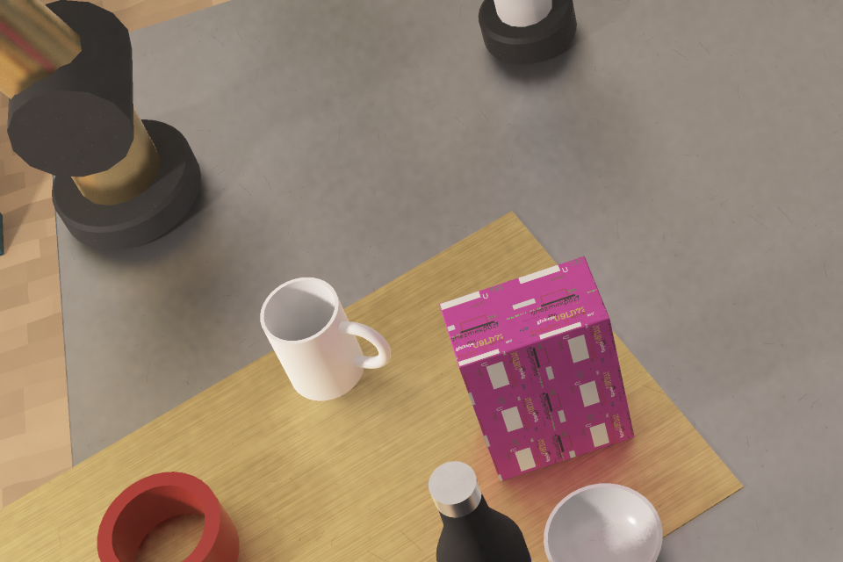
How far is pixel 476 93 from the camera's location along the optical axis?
1443mm

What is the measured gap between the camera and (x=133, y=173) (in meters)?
1.392

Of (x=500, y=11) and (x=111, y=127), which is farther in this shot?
(x=500, y=11)

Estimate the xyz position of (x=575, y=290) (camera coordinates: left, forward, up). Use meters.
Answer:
(-0.109, 1.073, -0.007)

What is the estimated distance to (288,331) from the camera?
4.173 ft

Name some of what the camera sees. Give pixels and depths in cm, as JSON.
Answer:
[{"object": "box", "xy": [540, 367], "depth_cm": 107.9}]

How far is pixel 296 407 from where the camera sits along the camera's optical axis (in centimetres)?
126.9

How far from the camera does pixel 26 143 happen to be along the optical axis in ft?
4.299

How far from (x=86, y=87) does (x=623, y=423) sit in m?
0.530

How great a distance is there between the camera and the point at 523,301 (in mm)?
1077

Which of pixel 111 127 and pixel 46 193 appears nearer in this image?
pixel 111 127

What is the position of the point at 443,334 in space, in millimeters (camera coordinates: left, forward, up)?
(-19, 1281, -45)

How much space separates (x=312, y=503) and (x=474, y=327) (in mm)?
236

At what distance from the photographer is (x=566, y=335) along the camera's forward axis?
3.468ft

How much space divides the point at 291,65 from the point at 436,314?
0.366 m

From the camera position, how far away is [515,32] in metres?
1.430

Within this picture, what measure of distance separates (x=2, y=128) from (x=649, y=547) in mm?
2061

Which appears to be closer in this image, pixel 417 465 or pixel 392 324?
pixel 417 465
